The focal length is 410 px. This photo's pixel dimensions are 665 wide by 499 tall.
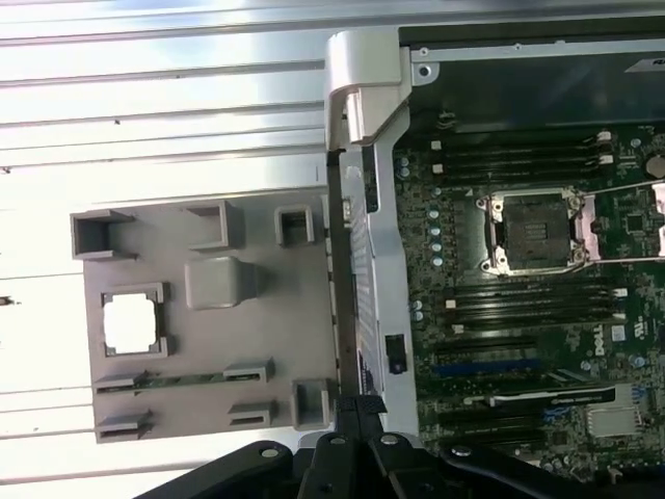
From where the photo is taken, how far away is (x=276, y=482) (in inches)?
4.11

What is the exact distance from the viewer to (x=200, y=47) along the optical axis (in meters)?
0.38

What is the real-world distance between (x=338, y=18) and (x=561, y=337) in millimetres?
358

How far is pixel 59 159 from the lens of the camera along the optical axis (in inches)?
14.77

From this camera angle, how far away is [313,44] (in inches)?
15.15

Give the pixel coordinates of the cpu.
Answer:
[133, 322]

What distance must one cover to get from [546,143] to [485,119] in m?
0.07

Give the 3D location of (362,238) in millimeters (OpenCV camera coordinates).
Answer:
(19, -10, 253)

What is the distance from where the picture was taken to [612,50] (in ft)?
0.71

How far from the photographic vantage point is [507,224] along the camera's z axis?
361 mm

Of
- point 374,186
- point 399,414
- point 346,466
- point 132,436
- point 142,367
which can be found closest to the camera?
point 346,466

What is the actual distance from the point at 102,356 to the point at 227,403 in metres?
0.12

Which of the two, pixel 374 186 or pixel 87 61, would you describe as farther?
pixel 87 61

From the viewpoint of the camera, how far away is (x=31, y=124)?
1.235ft

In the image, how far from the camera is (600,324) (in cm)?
36.2

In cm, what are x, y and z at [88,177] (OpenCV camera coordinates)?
(-22.2, -7.2, 37.5)

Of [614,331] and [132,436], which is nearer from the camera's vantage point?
[132,436]

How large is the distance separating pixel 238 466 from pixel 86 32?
43.3cm
